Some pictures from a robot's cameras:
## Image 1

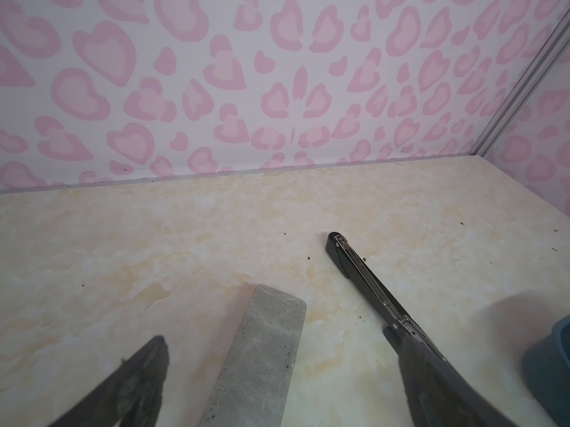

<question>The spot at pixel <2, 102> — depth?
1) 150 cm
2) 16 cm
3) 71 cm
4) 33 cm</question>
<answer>4</answer>
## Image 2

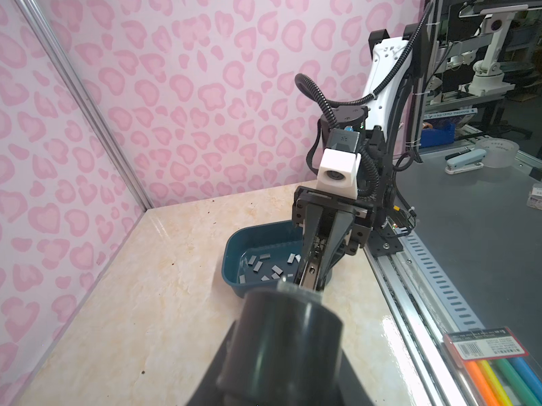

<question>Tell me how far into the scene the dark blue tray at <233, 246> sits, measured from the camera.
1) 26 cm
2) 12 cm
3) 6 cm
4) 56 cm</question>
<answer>4</answer>
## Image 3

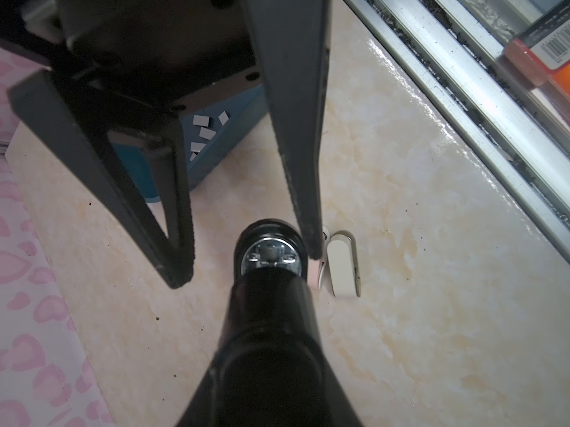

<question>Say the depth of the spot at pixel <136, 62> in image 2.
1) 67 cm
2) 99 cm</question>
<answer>1</answer>
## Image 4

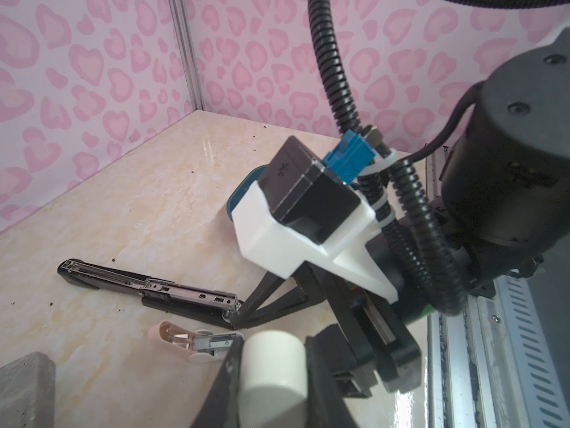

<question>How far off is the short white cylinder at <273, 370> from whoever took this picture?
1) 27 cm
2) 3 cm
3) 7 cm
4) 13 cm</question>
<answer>3</answer>
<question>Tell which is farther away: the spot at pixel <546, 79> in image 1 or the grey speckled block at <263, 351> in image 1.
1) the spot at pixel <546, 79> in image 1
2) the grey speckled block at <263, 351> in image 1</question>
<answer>1</answer>
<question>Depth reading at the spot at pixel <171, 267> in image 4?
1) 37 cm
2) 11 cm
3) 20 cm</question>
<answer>1</answer>
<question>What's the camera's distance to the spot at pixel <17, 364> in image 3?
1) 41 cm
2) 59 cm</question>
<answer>1</answer>
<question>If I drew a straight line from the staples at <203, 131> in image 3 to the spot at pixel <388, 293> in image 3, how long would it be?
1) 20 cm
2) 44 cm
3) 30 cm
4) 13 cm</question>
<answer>3</answer>
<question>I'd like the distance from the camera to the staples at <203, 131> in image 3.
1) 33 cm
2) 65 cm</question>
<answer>1</answer>
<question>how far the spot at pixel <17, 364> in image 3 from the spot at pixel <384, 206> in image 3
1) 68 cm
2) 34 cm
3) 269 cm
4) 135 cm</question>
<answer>1</answer>
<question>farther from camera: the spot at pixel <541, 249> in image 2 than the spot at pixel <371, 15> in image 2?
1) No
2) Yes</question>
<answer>1</answer>
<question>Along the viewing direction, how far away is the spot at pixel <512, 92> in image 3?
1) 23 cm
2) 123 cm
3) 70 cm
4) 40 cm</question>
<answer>1</answer>
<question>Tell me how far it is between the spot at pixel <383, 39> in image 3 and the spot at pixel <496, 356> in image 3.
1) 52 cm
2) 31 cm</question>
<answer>2</answer>
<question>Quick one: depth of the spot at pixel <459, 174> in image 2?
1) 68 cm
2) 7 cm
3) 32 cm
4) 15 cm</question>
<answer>1</answer>
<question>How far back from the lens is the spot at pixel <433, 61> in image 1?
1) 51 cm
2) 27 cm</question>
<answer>1</answer>
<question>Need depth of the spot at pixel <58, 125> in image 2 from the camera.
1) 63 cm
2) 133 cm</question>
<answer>1</answer>
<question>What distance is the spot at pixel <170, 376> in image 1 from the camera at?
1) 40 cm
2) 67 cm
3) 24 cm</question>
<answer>3</answer>
